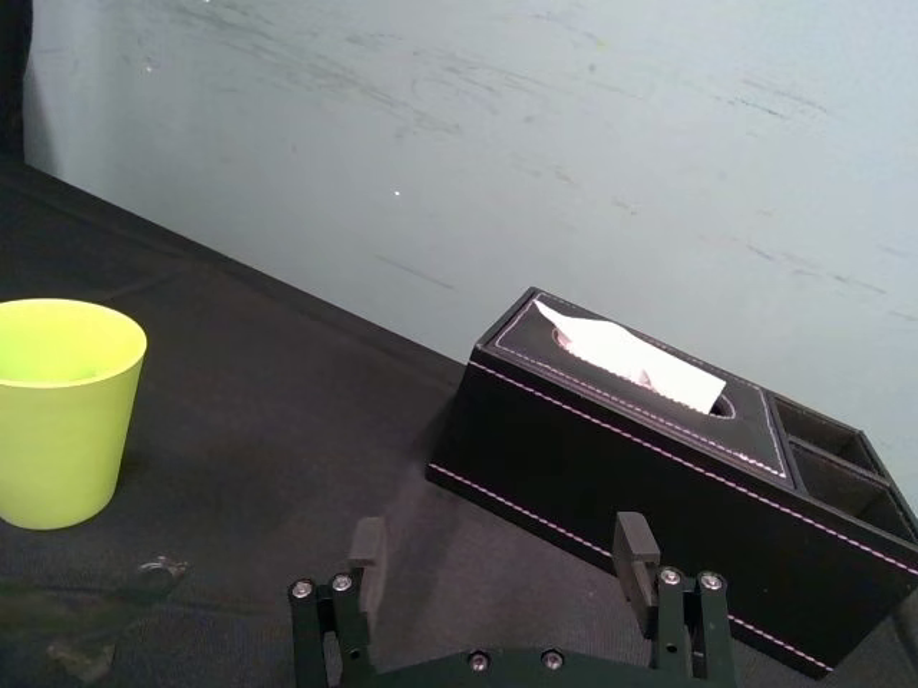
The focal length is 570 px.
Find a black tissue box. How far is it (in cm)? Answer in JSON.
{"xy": [760, 490], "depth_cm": 26.8}
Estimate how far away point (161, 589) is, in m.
0.230
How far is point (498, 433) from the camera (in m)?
0.309
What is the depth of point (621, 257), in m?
0.645
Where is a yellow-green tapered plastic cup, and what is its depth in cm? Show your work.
Location: (72, 354)
Endpoints: (73, 301), (73, 523)
Size in the image = 523 − 301 = 222 px
Real size ≈ 9.5 cm
Depth = focal length × real size ÷ size in the image = 570 × 9.5 ÷ 222 = 24.4 cm
